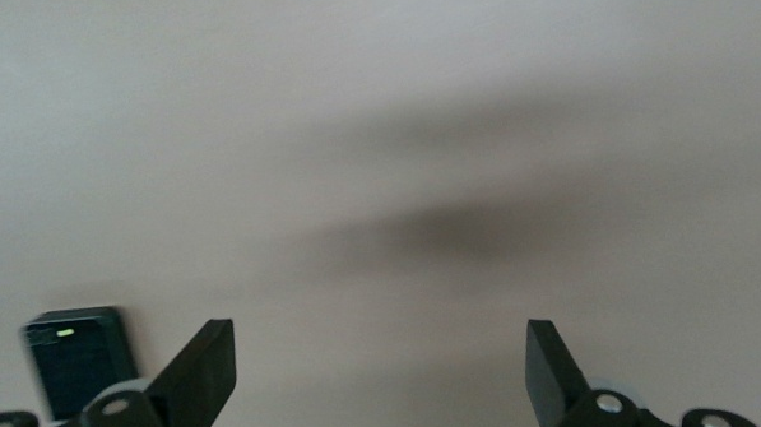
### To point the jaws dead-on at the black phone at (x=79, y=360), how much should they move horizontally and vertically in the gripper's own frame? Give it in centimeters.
It's 23.6 cm left and 11.4 cm down.

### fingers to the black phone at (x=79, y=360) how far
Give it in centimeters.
I'd put it at 32.3 cm.

